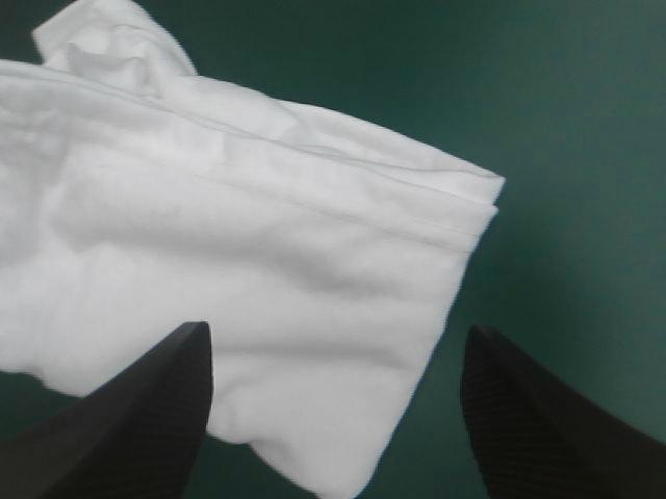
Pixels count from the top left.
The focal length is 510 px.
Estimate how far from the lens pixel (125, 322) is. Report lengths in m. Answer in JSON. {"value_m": 0.228}
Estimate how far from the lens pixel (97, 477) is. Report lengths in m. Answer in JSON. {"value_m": 0.067}
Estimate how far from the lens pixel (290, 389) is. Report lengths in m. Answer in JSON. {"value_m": 0.226}
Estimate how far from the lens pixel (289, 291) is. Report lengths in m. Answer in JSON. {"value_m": 0.223}
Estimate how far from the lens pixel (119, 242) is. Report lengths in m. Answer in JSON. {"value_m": 0.231}
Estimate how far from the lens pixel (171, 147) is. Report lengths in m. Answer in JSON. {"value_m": 0.225}
